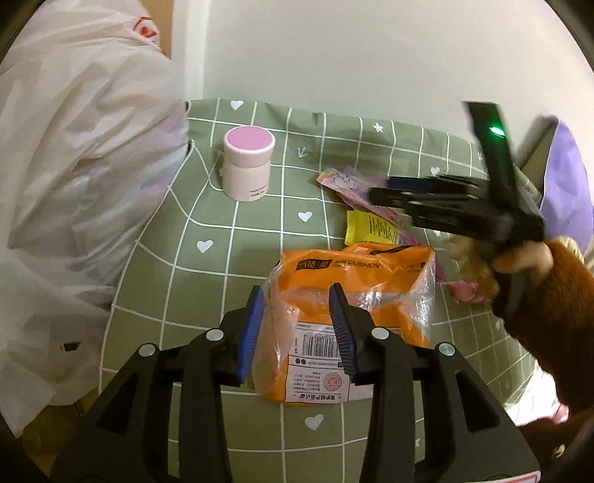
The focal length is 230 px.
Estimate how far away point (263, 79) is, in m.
0.222
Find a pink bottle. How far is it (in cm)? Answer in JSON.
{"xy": [248, 145], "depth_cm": 18.9}
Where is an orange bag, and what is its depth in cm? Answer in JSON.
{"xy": [388, 281], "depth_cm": 16.3}
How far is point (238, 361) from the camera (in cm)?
6.8
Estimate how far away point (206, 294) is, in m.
0.174
